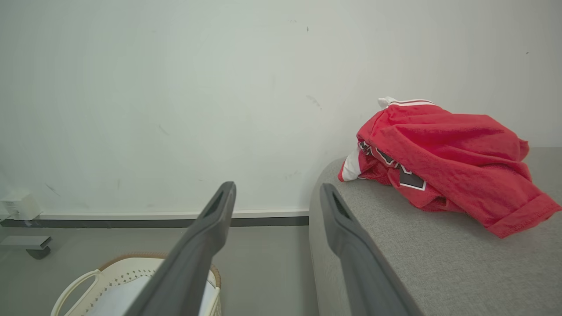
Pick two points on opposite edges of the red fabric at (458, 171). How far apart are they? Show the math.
Physical size ≈ 12.2 cm
Endpoints: (445, 210), (479, 115)
Size in pixels = sqrt((479 - 445)^2 + (210 - 115)^2) = 101 px
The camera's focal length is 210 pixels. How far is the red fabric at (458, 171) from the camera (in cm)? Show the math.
Distance from the camera = focal length * physical size / size in pixels = 210 * 12.2 / 101 = 25.4 cm
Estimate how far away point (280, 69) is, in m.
0.521
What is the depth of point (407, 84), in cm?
53.0
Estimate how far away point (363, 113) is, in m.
0.569
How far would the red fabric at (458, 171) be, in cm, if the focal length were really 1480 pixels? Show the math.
Distance from the camera = focal length * physical size / size in pixels = 1480 * 12.2 / 101 = 178.8 cm
